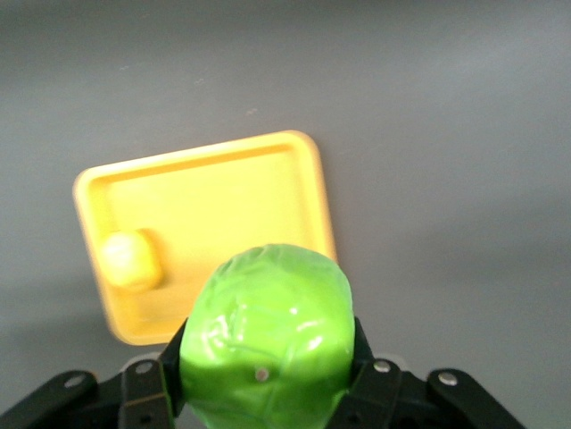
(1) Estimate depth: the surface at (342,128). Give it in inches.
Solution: 17.9 inches
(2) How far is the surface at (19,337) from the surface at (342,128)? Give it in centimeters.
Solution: 59.5 centimeters
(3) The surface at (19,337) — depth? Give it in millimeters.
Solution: 546 millimeters
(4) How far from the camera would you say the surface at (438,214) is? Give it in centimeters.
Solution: 46.6 centimeters
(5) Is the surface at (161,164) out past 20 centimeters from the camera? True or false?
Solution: true
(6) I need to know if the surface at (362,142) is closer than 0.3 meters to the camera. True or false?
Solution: false
